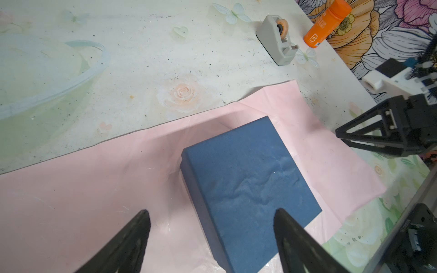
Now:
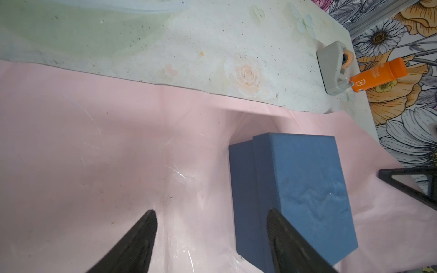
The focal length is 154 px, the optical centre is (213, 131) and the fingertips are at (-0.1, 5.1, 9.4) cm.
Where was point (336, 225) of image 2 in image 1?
[288, 200]
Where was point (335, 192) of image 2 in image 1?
[281, 168]
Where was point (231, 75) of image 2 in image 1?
[167, 101]
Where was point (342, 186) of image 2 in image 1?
[288, 159]
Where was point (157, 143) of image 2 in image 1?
[105, 195]
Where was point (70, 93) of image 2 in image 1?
[19, 188]
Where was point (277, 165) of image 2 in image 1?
[198, 174]
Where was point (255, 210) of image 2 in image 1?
[204, 217]
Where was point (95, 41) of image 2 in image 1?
[31, 136]
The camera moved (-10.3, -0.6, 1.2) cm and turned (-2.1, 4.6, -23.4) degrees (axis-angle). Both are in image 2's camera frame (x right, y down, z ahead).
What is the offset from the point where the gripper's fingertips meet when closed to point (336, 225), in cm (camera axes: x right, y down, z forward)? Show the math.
Same point in image 1: (288, 200)
Lens distortion: small
Corrected for the turn = (288, 200) rotated by (2.1, -4.6, 23.4) degrees = (242, 212)
Shift in x = 242 − 336 = -94 px
Pixels from centre = 242 − 213 = 29 px
Depth = (focal length × move right − pixels from centre × move ahead) ÷ shift = (154 × (-10.3) − 29 × 1.2) ÷ (-94) = (-1586.2 − 34.8) ÷ (-94) = -1621 ÷ (-94) = 17.2 cm
Right of the camera ≈ 13.8 cm
Down from the camera ≈ 9.9 cm
Offset = (right, down, depth) − fingertips = (13.8, 9.9, 17.2) − (-0.1, 5.1, 9.4) = (13.9, 4.8, 7.8) cm
Is that point where the fingertips would close? no
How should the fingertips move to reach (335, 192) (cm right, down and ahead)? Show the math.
Same point in image 1: (281, 168)
Lens distortion: small
Corrected for the turn = (281, 168) rotated by (2.1, -4.6, 23.4) degrees = (248, 182)
Shift in x = 248 − 335 = -87 px
Pixels from centre = 248 − 213 = 35 px
Depth = (focal length × move right − pixels from centre × move ahead) ÷ shift = (154 × (-10.3) − 35 × 1.2) ÷ (-87) = (-1586.2 − 42) ÷ (-87) = -1628.2 ÷ (-87) = 18.7 cm
Right of the camera ≈ 14.9 cm
Down from the camera ≈ 7.0 cm
Offset = (right, down, depth) − fingertips = (14.9, 7.0, 18.7) − (-0.1, 5.1, 9.4) = (15.0, 1.9, 9.3) cm
Is that point where the fingertips would close? no
